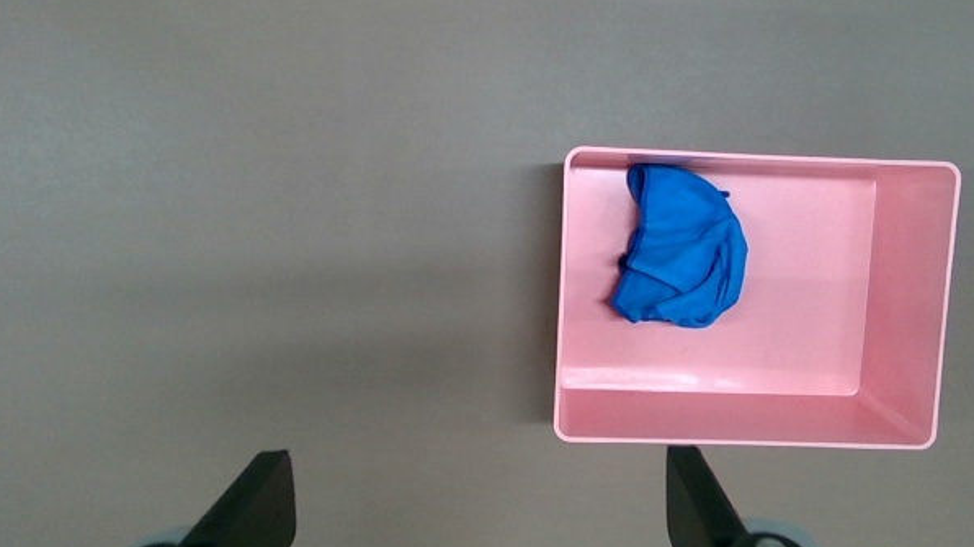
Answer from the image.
- how far to the cloth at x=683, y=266 from the fingertips
- Around 43.2 cm, I'd say.
